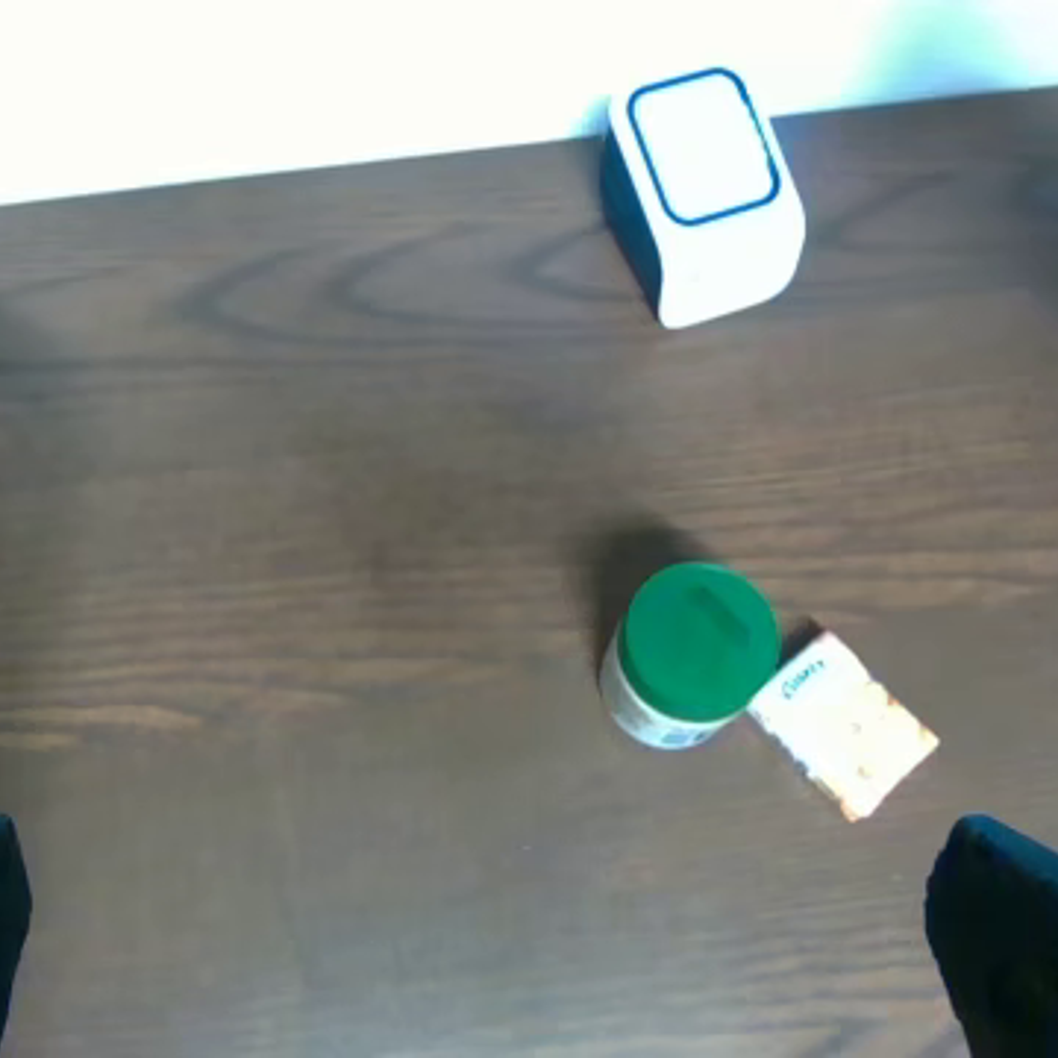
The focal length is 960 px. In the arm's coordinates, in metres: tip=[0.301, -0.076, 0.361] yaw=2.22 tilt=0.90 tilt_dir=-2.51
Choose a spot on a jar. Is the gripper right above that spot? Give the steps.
Jar: at (689, 662)
Going straight down, the gripper lands at: (447, 955)
Gap right in the picture ≈ 0.100 m
Gap up in the picture ≈ 0.112 m
Picture right, in the arm's axes = (cos(yaw), sin(yaw)) = (cos(2.22), sin(2.22)) = (-0.605, 0.797)
Picture up, in the arm's axes = (-sin(yaw), cos(yaw)) = (-0.797, -0.605)
Move = gap right * picture right + gap up * picture up = 0.100 * (-0.605, 0.797) + 0.112 * (-0.797, -0.605) = (-0.150, 0.012) m
Goal = tip + move = (0.301, -0.076) + (-0.150, 0.012) = (0.151, -0.064) m
Length of the move = sqrt((-0.150)^2 + 0.012^2) = 0.150 m
Lined up (within 0.02 m)? 0.150 >= 0.02, so no
